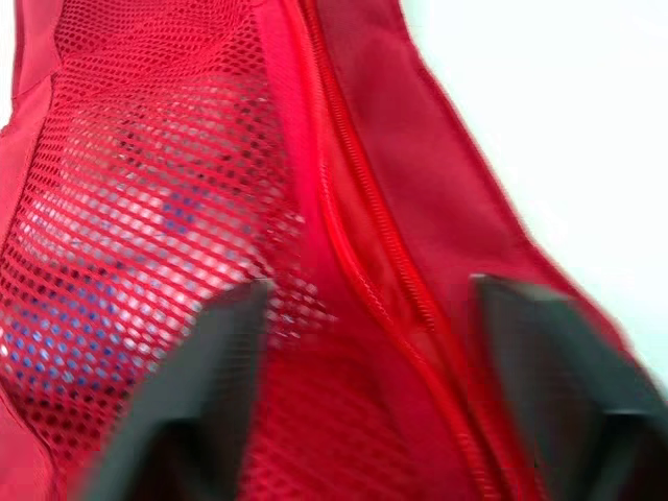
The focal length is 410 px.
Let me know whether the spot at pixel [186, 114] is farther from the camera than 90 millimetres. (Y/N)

Y

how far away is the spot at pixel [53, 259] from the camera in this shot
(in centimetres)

I'd estimate 12.4 centimetres.

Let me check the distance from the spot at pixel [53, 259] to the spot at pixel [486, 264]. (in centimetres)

The distance is about 12.6 centimetres.

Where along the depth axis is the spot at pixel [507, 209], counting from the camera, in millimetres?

Maybe 109 millimetres.

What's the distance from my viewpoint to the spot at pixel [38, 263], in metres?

I'd estimate 0.125 metres.

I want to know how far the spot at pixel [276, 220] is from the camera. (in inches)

Looks like 4.4 inches.

